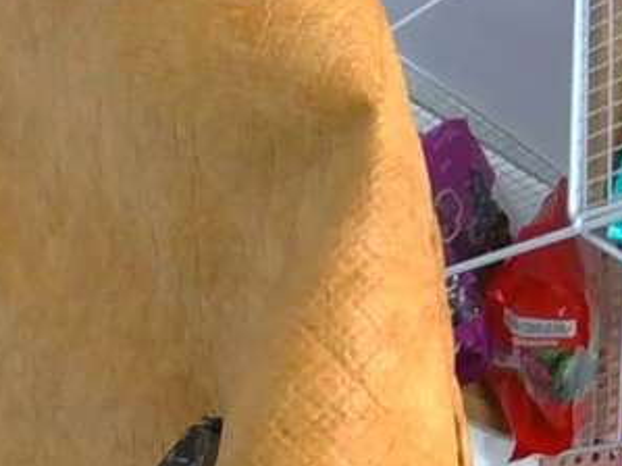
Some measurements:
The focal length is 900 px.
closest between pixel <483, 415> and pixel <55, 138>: Pixel <55, 138>.
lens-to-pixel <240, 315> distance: 4.9 inches.
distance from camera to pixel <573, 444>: 25.7 inches.
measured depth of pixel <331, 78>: 4.5 inches.
